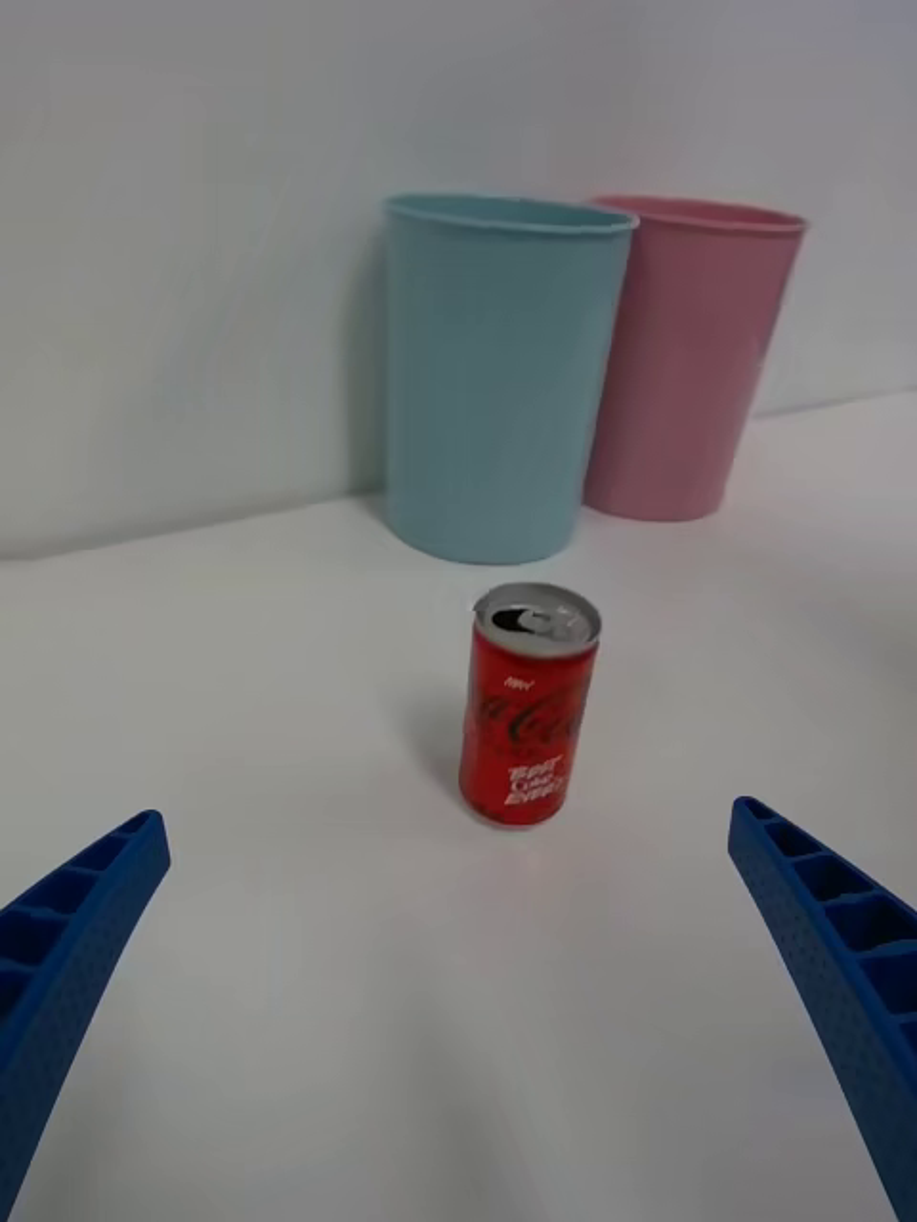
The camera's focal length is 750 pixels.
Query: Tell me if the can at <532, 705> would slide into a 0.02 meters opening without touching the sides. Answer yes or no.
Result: no
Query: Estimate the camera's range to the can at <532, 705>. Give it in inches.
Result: 11.8 inches
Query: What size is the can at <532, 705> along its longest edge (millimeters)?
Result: 109 millimeters
